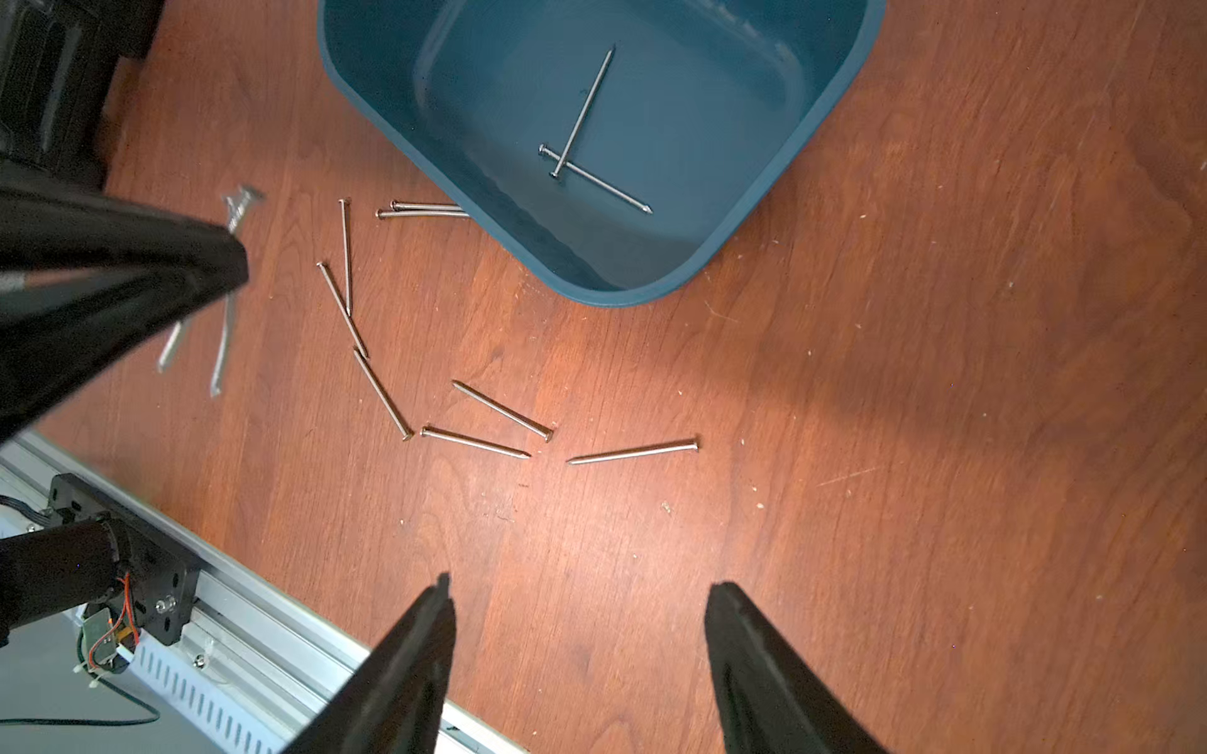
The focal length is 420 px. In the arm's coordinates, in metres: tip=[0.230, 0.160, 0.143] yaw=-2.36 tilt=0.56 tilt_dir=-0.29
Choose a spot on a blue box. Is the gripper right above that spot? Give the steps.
Blue box: pixel (373, 73)
Going straight down, the gripper lands at: (661, 479)
Error right in the picture ≈ -0.154 m
Error up in the picture ≈ 0.207 m
Picture right, in the arm's axes = (cos(yaw), sin(yaw)) = (cos(-2.36), sin(-2.36)) = (-0.710, -0.704)
Picture up, in the arm's axes = (-sin(yaw), cos(yaw)) = (0.704, -0.710)
Move = error right * picture right + error up * picture up = -0.154 * (-0.710, -0.704) + 0.207 * (0.704, -0.710) = (0.255, -0.039) m
Target = tip + move = (0.230, 0.160) + (0.255, -0.039) = (0.485, 0.121) m
Length of the move = sqrt(0.255^2 + (-0.039)^2) = 0.258 m
Lined up (within 0.02 m)? 0.258 >= 0.02, so no
